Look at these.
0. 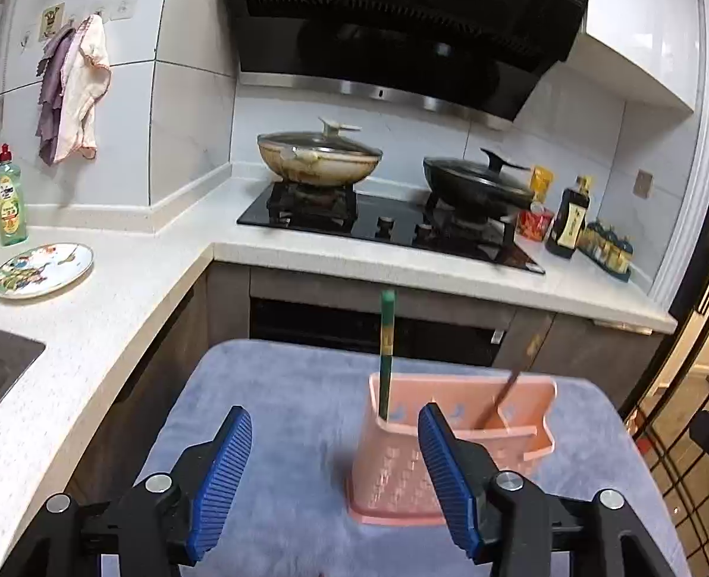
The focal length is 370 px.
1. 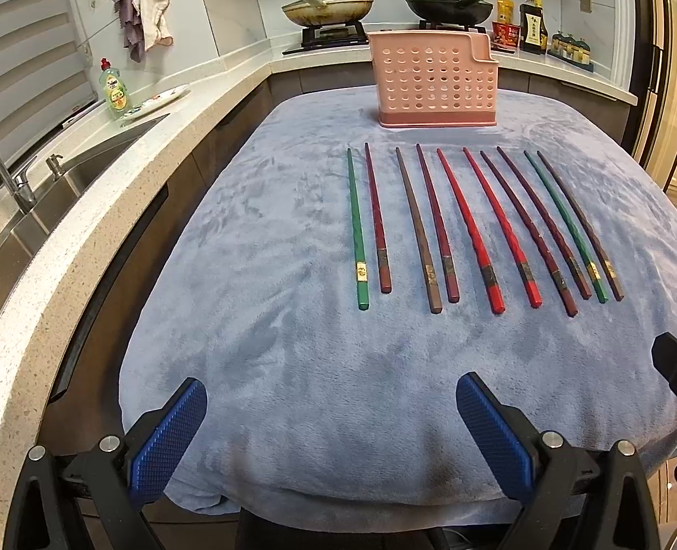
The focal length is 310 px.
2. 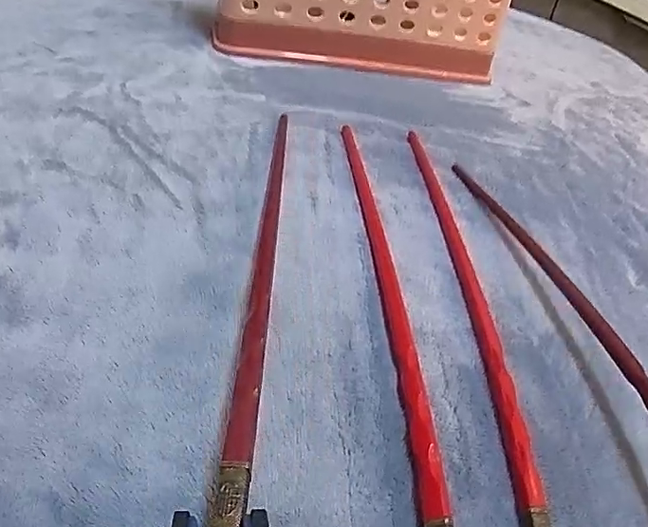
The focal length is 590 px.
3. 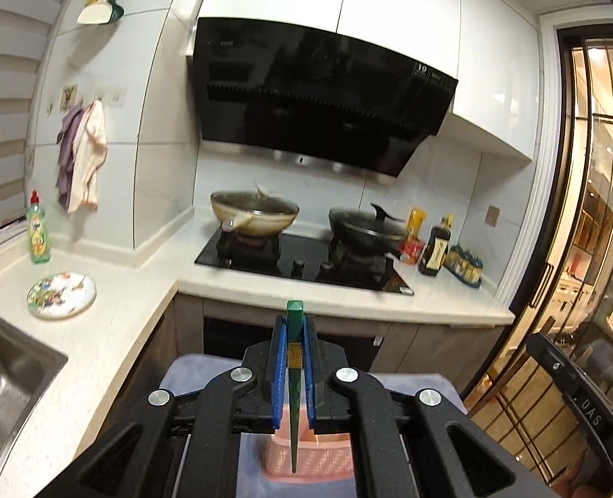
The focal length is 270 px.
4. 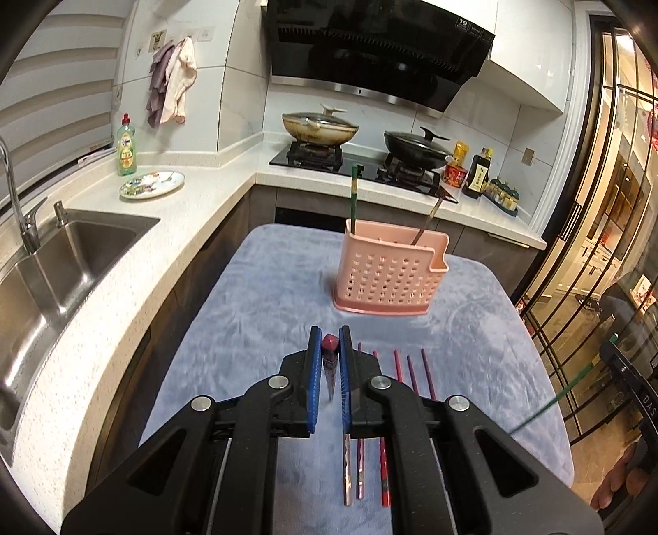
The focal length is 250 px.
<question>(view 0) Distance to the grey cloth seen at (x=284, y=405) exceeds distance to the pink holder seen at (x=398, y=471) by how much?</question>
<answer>16.2 centimeters</answer>
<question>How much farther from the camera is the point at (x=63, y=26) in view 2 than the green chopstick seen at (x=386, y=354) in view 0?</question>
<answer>12.6 centimeters</answer>
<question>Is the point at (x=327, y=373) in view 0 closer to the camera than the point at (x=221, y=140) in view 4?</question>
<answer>yes</answer>
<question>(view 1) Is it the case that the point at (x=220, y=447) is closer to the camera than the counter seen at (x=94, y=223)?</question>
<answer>yes</answer>
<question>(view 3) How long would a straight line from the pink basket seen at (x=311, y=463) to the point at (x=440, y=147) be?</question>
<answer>141.3 centimeters</answer>
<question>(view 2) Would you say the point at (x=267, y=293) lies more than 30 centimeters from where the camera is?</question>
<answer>no</answer>
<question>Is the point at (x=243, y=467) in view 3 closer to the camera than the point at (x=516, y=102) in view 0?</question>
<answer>yes</answer>
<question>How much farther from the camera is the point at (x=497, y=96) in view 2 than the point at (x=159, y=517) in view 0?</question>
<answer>31.1 centimeters</answer>
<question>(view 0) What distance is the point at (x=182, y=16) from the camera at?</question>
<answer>54.3 centimeters</answer>
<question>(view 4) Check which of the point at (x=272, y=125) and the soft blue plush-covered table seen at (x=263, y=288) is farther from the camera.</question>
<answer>the point at (x=272, y=125)</answer>
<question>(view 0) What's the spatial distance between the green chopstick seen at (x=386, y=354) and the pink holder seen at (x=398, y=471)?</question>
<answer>12.1 centimeters</answer>
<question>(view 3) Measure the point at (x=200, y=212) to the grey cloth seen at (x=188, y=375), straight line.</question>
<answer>90.4 centimeters</answer>
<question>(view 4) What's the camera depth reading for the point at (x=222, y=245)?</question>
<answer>62.5 centimeters</answer>
